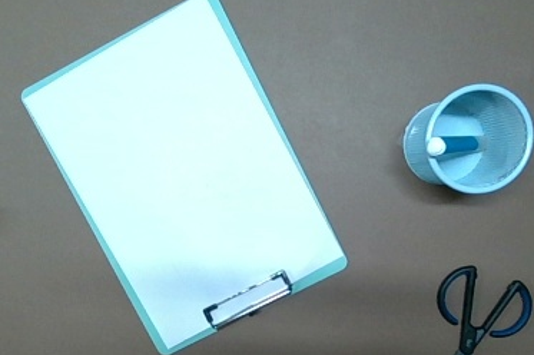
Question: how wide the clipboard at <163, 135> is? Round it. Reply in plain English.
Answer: From the image, the width of the clipboard at <163, 135> is estimated at 9 inches.

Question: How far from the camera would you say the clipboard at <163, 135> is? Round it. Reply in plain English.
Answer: The distance between the lens and the clipboard at <163, 135> is 22 inches.

